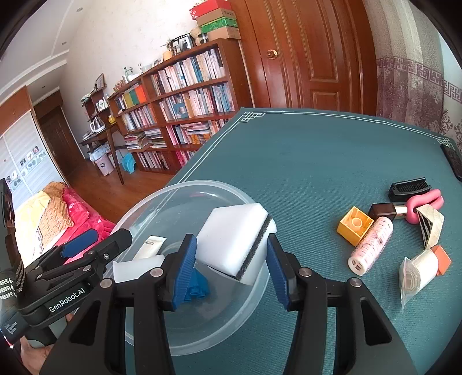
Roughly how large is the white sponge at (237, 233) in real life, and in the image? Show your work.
Actual span ≈ 4.8 cm
Edges: (219, 272), (252, 203)
Span in the image = sqrt((252 - 219)^2 + (272 - 203)^2) = 76 px
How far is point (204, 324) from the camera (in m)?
0.14
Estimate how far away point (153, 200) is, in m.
0.26
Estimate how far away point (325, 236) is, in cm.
17.7
